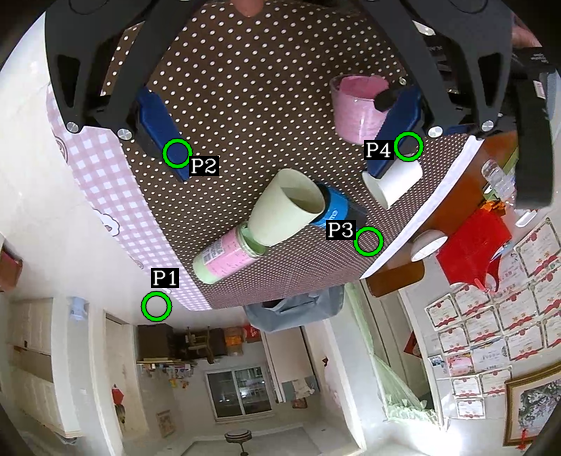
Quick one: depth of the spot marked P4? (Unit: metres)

The spot marked P4 sits about 0.07 m away.

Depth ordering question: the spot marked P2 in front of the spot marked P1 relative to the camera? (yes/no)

yes

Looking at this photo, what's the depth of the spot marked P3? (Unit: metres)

Roughly 0.57 m from the viewpoint.

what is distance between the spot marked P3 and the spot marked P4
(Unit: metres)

Just about 0.54 m.

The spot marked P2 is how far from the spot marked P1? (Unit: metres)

Looks like 3.08 m.

